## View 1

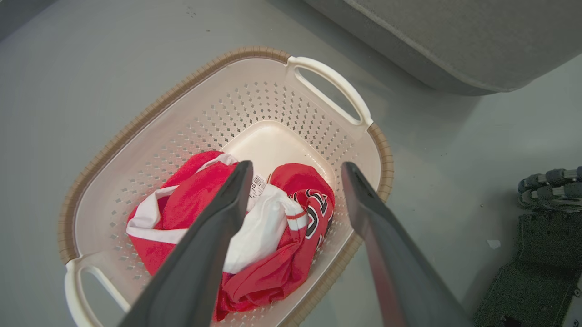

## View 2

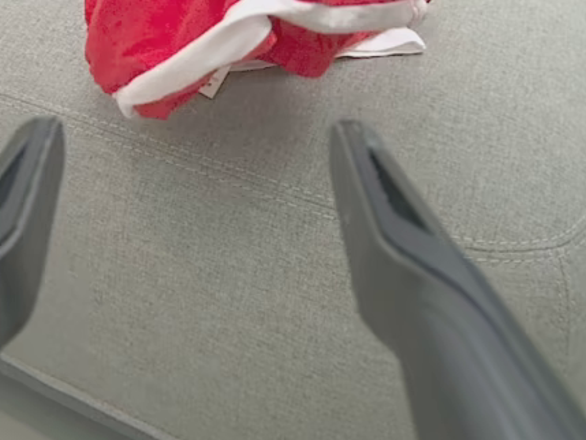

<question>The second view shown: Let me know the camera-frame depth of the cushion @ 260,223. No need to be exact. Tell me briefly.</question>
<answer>0.36m or so.</answer>
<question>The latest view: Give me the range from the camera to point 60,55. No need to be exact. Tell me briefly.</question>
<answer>It's 0.40m away.</answer>
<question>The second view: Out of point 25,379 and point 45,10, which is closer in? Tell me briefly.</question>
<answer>Point 45,10 is closest.</answer>
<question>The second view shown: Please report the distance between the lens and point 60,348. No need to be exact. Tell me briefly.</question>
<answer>I'd say 0.46m.</answer>
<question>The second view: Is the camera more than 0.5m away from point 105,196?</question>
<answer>no</answer>
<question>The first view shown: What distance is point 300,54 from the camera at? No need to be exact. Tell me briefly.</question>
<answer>Roughly 0.44m from the viewpoint.</answer>
